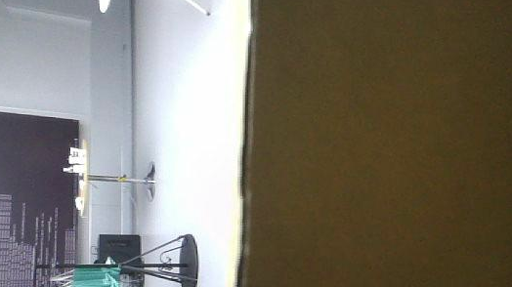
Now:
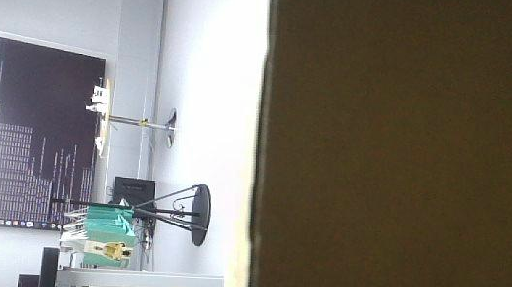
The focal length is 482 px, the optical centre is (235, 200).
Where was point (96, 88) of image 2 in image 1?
[72, 149]
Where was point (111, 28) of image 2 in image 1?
[83, 90]
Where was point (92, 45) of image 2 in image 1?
[64, 108]
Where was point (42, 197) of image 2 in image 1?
[26, 263]
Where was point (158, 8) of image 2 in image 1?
[128, 67]
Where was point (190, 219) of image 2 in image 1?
[178, 270]
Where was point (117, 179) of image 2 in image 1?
[101, 237]
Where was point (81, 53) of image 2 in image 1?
[54, 116]
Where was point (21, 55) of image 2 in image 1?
out of view
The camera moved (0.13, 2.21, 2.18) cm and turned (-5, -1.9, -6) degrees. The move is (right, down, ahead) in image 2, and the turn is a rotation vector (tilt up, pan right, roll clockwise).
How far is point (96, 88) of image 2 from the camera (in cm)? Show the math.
Match in image 1: (72, 149)
Lens distortion: small
Corrected for the turn = (72, 149) rotated by (5, 1.9, 6) degrees = (96, 91)
Shift in y = 91 - 88 = 3 px, too small to triangulate
Depth ≈ 430.1 cm
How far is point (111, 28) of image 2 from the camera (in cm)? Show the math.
Match in image 1: (83, 90)
Lens distortion: small
Corrected for the turn = (83, 90) rotated by (5, 1.9, 6) degrees = (111, 31)
Shift in y = 31 - 28 = 3 px, too small to triangulate
Depth ≈ 453.8 cm
